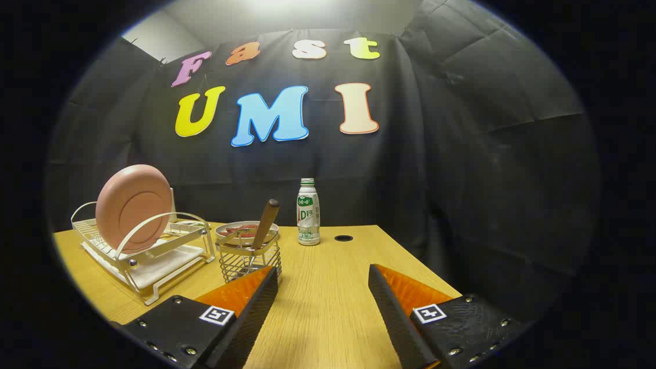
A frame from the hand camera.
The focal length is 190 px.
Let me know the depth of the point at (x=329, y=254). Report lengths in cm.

42.2cm

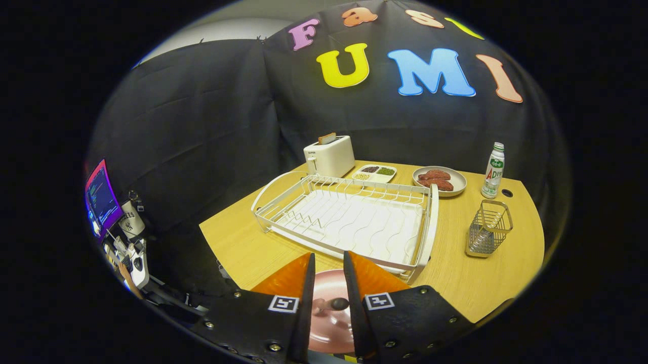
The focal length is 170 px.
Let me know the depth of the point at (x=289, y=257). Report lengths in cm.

32.8cm

